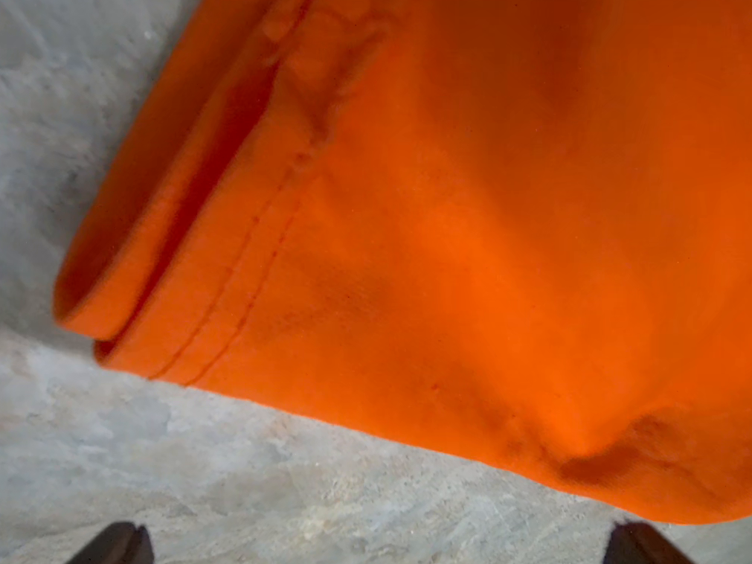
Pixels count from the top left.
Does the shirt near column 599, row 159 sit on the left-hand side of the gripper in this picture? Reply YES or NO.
NO

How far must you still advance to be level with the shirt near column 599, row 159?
2.1 in

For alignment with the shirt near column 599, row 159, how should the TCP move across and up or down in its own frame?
2.0 in right, 2.2 in up

